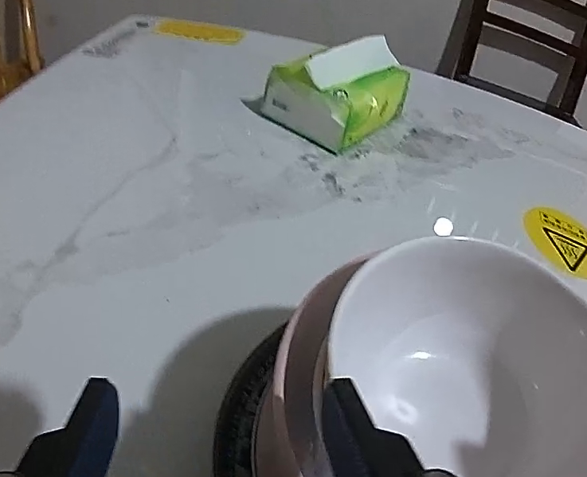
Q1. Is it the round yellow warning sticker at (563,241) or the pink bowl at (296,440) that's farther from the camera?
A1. round yellow warning sticker

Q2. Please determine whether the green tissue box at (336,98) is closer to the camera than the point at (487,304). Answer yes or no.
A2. no

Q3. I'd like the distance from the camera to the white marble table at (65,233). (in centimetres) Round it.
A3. 33

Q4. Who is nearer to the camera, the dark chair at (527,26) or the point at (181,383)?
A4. point at (181,383)

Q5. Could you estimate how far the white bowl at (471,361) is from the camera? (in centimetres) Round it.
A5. 20

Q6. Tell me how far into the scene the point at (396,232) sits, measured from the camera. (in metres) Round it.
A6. 0.39

